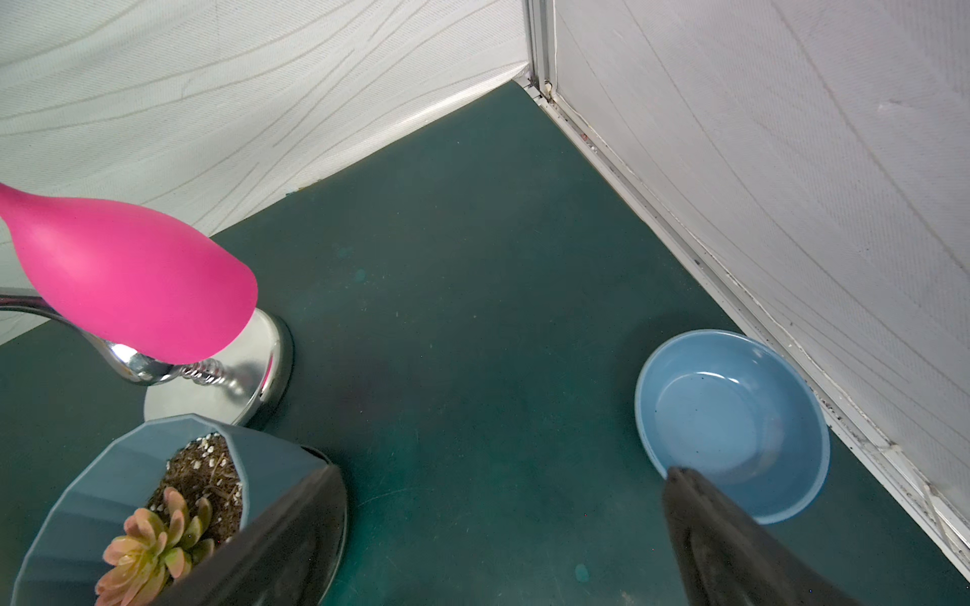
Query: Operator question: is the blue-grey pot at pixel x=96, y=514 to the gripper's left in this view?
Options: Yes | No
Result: Yes
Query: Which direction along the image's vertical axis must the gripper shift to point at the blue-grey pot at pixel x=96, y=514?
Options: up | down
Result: down
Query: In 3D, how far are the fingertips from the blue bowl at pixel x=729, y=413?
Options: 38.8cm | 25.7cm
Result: 25.7cm
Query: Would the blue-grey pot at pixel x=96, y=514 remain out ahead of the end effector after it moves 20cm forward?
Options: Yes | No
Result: No
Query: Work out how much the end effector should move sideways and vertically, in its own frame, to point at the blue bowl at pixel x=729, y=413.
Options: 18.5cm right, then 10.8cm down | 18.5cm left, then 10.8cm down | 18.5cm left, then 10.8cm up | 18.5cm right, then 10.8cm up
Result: 18.5cm right, then 10.8cm down
